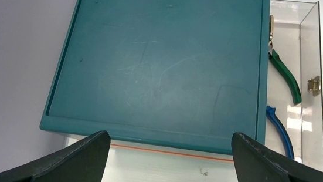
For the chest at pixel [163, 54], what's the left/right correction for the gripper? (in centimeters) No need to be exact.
1 to the left

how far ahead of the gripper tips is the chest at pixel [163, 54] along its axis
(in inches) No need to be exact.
5

